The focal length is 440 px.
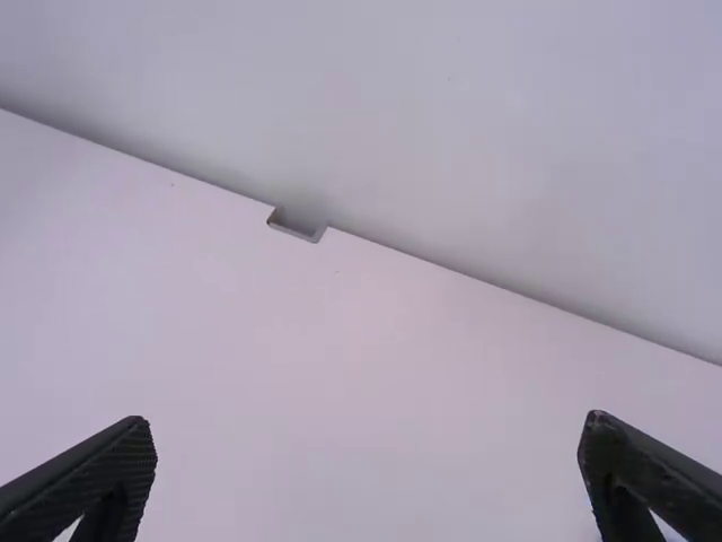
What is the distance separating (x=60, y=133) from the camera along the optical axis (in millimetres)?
545

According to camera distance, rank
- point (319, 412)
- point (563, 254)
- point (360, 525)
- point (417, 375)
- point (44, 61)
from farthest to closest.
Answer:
point (44, 61)
point (563, 254)
point (417, 375)
point (319, 412)
point (360, 525)

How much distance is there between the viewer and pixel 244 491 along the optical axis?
0.334 metres

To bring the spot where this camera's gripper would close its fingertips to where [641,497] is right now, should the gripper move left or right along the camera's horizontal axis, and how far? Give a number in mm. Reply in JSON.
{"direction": "right", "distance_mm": 46}

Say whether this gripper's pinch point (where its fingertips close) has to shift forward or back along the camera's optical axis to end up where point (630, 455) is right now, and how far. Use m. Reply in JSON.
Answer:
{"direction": "back", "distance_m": 0.018}

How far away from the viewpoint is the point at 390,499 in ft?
1.133

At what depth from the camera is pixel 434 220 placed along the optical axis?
0.481 metres

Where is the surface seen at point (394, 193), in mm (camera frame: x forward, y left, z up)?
(473, -34, 88)

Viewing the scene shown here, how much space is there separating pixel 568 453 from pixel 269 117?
1.413ft

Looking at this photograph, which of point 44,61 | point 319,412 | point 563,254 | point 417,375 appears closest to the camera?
point 319,412

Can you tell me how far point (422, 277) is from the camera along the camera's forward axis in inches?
19.21

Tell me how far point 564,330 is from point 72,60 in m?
0.621

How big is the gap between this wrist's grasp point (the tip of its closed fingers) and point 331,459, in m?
0.287

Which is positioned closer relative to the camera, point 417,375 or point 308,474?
point 308,474

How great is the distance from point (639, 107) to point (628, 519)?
345 millimetres

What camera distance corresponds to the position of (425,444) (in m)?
0.376

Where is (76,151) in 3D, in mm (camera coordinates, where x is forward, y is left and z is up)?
(529, 346, 150)

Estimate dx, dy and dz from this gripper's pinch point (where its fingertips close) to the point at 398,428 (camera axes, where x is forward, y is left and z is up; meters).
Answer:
(0.286, -0.031, -0.096)

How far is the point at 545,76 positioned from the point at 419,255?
0.241 meters

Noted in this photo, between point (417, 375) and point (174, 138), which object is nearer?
point (417, 375)

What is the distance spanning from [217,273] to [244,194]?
0.145 metres

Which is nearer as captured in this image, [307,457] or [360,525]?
[360,525]

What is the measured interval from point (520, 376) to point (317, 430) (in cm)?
20.3

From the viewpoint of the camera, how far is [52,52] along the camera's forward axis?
495 mm

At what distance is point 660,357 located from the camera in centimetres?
46.7

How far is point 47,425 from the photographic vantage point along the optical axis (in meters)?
0.341

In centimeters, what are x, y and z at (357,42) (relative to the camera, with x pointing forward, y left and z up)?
(37.0, 0.5, 19.7)
